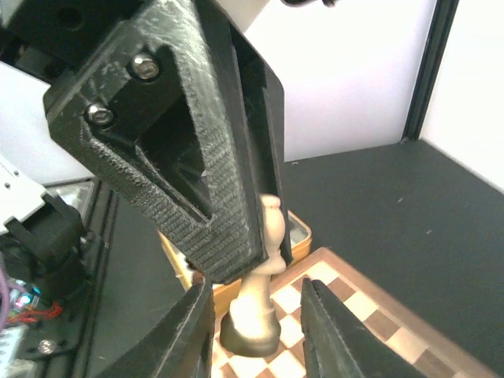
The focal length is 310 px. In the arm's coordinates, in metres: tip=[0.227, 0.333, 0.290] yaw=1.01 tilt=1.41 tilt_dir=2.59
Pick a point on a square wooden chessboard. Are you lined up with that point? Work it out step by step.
Square wooden chessboard: at (396, 327)
Spot straight below the gripper: (257, 297)
Gap right in the picture ≈ 0.151 m
Gap up in the picture ≈ 0.139 m (measured in the arm's xy plane; from this camera angle, the point appears below the landing spot)
Picture right, in the arm's axes = (cos(yaw), sin(yaw)) = (cos(1.01), sin(1.01)) = (0.532, 0.847)
Picture up, in the arm's axes = (-sin(yaw), cos(yaw)) = (-0.847, 0.532)
Move = gap right · picture right + gap up · picture up = 0.151 · (0.532, 0.847) + 0.139 · (-0.847, 0.532) = (-0.037, 0.202) m
Goal = tip + move = (0.227, 0.333) + (-0.037, 0.202) = (0.190, 0.535) m
Distance to move = √((-0.037)² + 0.202²) = 0.205 m
Lined up (within 0.02 m)? 0.205 ≥ 0.02, so no
